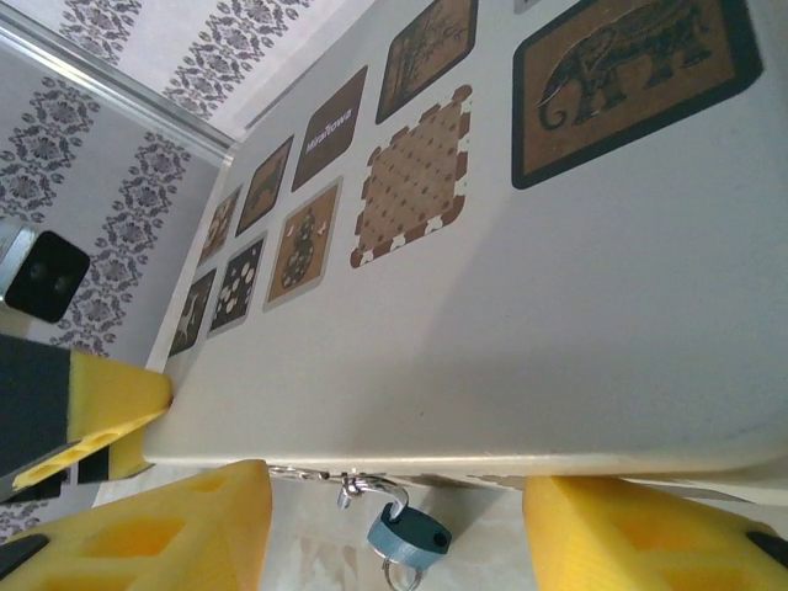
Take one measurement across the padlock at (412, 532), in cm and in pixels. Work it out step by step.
True size ≈ 1.8 cm
Edge pixels: (397, 563), (422, 512)
Size in the image = √((422 − 397)² + (563 − 512)²) = 57 px
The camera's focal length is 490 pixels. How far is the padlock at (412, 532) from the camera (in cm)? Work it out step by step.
Distance = focal length × true size ÷ size in the image = 490 × 1.8 ÷ 57 = 15.5 cm
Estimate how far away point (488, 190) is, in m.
0.095
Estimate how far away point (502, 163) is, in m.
0.095
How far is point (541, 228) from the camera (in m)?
0.082
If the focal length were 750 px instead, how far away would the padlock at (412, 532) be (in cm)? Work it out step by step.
Distance = focal length × true size ÷ size in the image = 750 × 1.8 ÷ 57 = 23.7 cm
